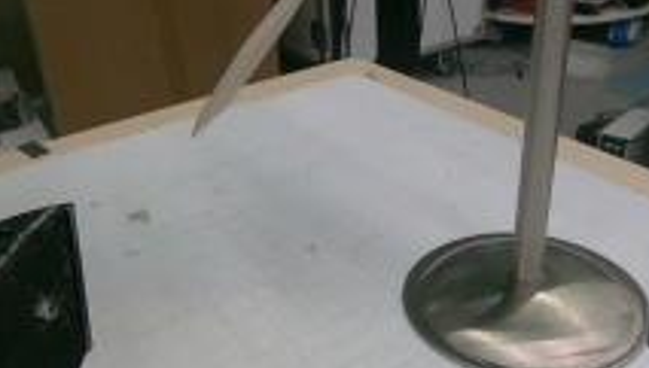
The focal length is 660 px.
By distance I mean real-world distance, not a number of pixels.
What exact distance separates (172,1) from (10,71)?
90.6cm

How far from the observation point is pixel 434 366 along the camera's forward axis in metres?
0.37

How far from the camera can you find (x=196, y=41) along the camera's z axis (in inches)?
85.37

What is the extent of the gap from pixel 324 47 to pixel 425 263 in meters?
2.08

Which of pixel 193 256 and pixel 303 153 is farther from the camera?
pixel 303 153

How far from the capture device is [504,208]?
0.52m

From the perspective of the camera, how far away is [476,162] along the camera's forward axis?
1.936 feet

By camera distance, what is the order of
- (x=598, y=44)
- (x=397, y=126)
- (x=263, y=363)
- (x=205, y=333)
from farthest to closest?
(x=598, y=44) > (x=397, y=126) > (x=205, y=333) > (x=263, y=363)

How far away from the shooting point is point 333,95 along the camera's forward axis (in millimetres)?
761

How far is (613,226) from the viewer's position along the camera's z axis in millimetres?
488

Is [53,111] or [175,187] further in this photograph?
[53,111]

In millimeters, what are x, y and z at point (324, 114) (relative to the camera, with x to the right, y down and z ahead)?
(-1, -74, 714)

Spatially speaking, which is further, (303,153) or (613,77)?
(613,77)

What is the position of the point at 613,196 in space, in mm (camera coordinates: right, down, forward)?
(225, 10, 525)

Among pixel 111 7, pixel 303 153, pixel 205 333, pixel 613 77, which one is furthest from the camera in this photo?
pixel 613 77

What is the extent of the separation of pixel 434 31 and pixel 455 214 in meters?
2.12

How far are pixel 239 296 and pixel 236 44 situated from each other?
74.77 inches

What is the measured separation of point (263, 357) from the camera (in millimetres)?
386

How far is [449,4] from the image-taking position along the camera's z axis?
260.2 centimetres

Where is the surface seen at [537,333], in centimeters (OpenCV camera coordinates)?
(12.2, 8.6, 38.4)

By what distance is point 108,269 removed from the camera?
1.567ft

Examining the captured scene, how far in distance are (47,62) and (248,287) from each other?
69.63 inches

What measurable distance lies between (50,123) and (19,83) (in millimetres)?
402
